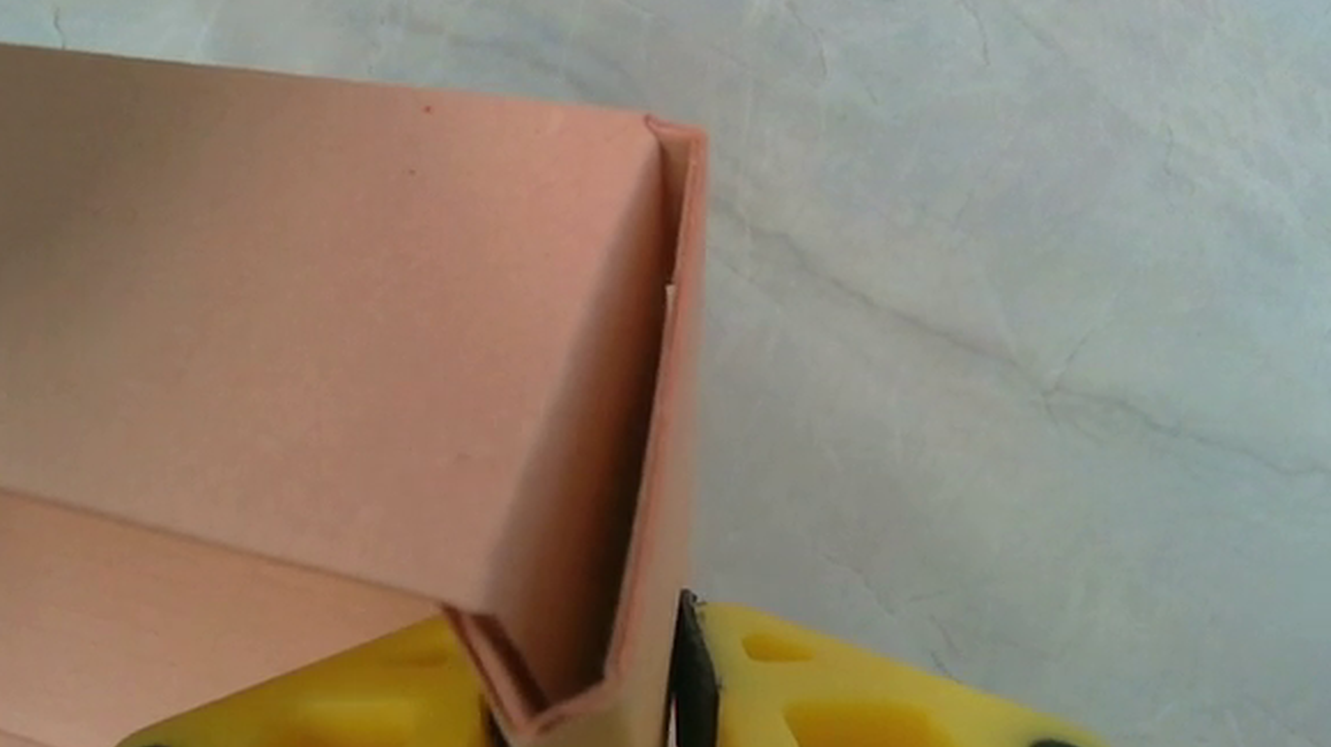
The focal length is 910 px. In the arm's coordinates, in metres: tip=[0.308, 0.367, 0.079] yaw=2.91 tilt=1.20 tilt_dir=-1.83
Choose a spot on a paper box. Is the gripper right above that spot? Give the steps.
Paper box: pixel (256, 371)
Going straight down, the gripper lands at: (599, 651)
Error right in the picture ≈ -0.025 m
Error up in the picture ≈ -0.002 m
Picture right, in the arm's axes = (cos(yaw), sin(yaw)) = (cos(2.91), sin(2.91)) = (-0.973, 0.230)
Picture up, in the arm's axes = (-sin(yaw), cos(yaw)) = (-0.230, -0.973)
Move = error right · picture right + error up · picture up = -0.025 · (-0.973, 0.230) + (-0.002) · (-0.230, -0.973) = (0.025, -0.004) m
New position = tip + move = (0.308, 0.367) + (0.025, -0.004) = (0.333, 0.363) m
Distance to move = √(0.025² + (-0.004)²) = 0.025 m
Lined up (within 0.02 m)? 0.025 ≥ 0.02, so no
